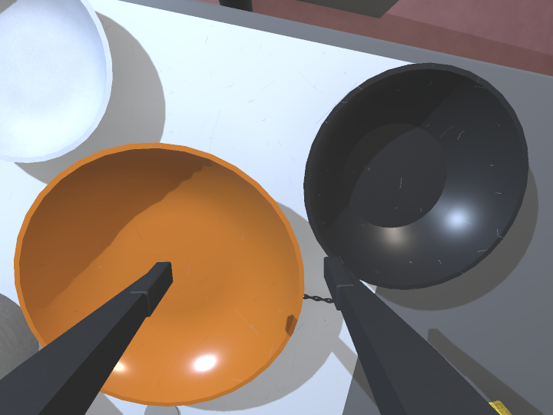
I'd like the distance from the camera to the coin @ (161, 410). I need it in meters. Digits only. 0.254
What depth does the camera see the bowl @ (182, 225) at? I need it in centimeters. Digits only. 21.9
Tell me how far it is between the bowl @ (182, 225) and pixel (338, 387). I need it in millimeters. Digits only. 174
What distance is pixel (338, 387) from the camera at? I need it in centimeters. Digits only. 25.9
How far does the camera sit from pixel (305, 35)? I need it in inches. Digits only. 7.9
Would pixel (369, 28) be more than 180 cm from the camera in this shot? no
